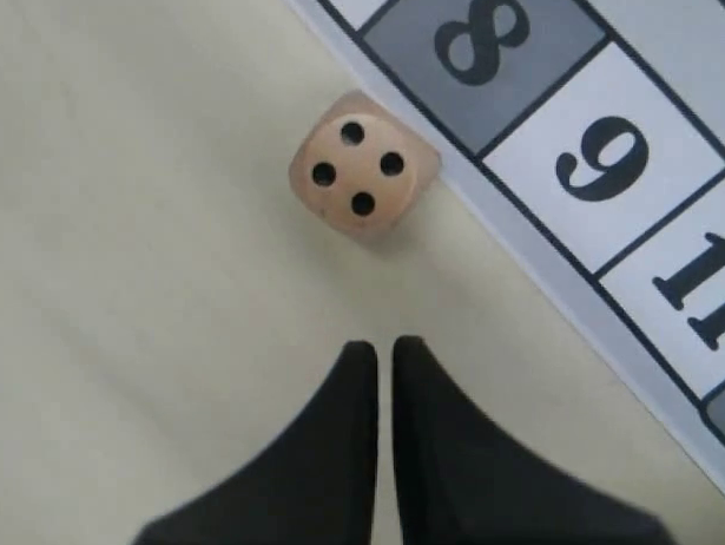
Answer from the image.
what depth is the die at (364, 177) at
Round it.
about 14 centimeters
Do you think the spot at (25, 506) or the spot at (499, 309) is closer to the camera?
the spot at (499, 309)
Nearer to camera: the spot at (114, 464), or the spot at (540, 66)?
the spot at (540, 66)
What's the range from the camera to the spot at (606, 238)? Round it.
about 16 centimeters
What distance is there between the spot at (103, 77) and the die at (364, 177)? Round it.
about 9 centimeters
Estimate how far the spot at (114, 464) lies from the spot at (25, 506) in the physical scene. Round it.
about 4 centimeters
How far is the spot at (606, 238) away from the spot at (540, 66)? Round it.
about 5 centimeters
